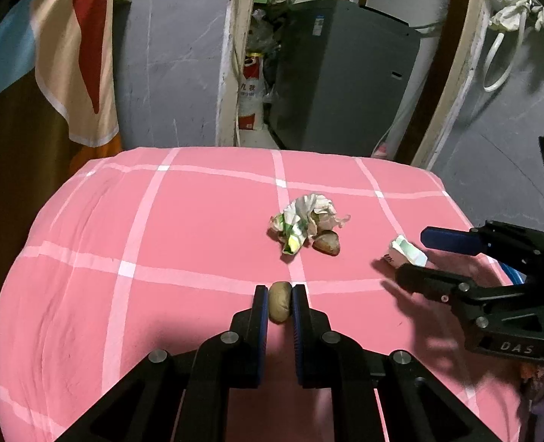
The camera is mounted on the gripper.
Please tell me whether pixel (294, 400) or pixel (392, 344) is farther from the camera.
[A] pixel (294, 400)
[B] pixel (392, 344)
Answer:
B
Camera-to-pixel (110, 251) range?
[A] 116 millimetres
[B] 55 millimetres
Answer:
A
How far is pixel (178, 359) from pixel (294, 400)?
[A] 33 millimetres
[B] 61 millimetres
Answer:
B
